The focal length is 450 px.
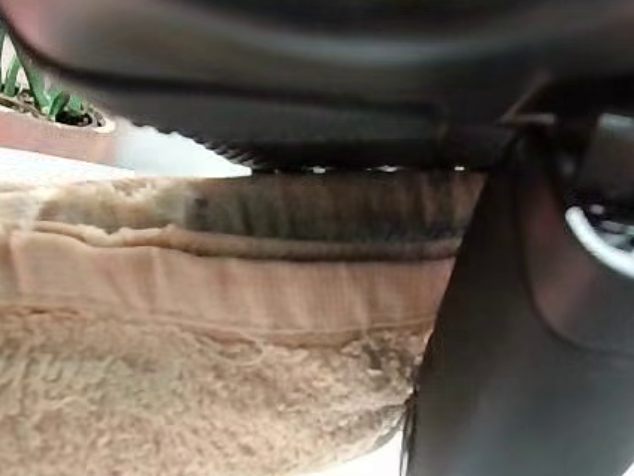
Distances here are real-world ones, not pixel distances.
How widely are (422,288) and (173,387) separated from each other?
51 mm

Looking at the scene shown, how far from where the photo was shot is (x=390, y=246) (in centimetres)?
8.0

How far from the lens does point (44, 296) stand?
0.290ft

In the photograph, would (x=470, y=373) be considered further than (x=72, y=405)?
No

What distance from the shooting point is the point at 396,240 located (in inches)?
3.16

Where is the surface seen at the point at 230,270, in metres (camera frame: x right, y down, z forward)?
(-0.014, 0.006, 0.080)

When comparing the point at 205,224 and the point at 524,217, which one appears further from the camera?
the point at 205,224

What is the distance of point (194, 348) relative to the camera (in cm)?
8.7

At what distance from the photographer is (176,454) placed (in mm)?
94

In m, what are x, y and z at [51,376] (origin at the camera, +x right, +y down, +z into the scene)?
(-0.048, 0.026, 0.092)

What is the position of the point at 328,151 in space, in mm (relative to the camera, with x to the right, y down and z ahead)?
(2, -13, 73)

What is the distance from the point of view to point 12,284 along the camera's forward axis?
88mm

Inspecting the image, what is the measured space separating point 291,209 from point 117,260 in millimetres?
30

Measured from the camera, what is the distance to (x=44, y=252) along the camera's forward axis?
3.37 inches

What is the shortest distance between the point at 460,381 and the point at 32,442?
0.081 metres

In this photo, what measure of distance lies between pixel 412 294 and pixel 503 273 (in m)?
0.024

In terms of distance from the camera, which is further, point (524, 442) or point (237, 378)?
point (237, 378)

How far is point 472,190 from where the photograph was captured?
0.258 feet

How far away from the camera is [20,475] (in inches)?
3.71

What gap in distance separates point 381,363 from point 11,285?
0.218 ft
